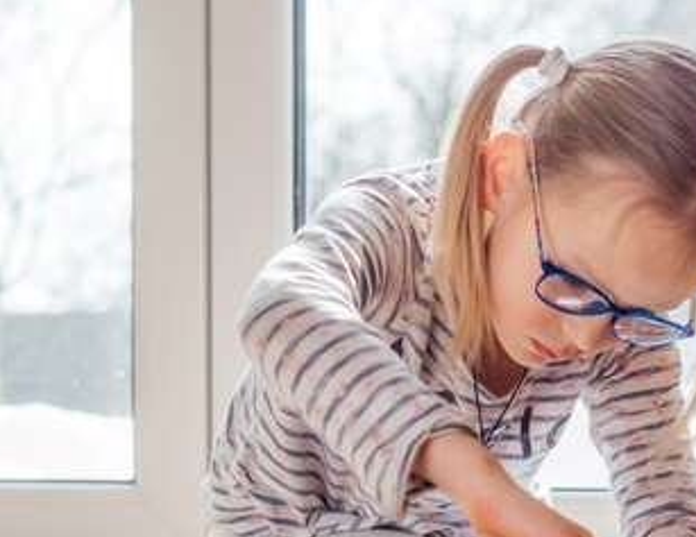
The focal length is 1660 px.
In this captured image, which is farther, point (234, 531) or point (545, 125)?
point (234, 531)

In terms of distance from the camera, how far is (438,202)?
47.6 inches

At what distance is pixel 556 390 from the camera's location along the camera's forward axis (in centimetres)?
132

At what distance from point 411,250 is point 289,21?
65 cm

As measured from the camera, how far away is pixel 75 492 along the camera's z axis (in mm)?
1864

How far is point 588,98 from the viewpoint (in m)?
1.13

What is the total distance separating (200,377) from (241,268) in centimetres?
13

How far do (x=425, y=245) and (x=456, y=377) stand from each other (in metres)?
0.10

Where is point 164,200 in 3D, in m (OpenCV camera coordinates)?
(-0.20, -0.07, 1.87)

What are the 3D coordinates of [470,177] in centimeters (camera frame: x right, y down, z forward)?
(9, -6, 119)

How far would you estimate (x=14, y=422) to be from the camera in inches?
76.0

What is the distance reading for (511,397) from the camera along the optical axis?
1.31 meters

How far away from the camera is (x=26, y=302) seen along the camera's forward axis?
1944mm

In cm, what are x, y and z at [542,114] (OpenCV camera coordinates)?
(14, -11, 116)

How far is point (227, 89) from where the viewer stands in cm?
186

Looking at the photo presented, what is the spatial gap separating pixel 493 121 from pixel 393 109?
2.02ft

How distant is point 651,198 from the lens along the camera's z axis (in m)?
1.07

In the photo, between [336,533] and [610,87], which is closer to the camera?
[610,87]

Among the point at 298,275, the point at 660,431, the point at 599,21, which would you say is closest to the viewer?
the point at 298,275

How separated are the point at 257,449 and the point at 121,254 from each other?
1.97 feet

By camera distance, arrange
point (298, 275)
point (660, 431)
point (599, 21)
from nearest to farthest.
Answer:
point (298, 275)
point (660, 431)
point (599, 21)

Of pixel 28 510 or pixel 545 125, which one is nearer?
pixel 545 125

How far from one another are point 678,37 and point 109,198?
2.17 ft
